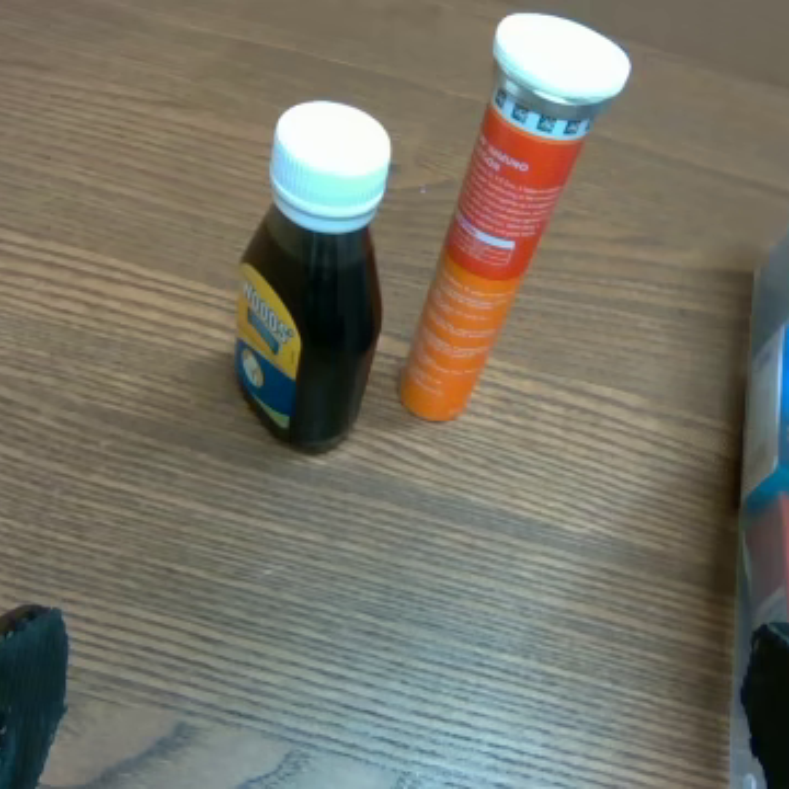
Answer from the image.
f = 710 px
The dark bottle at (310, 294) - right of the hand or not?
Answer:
No
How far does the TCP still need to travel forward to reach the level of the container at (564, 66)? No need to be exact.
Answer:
0.12 metres
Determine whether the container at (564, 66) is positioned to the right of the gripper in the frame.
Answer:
Yes
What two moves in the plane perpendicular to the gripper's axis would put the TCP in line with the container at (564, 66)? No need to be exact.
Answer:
0.04 metres to the right / 0.07 metres up
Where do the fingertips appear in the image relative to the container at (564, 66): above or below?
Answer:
Below
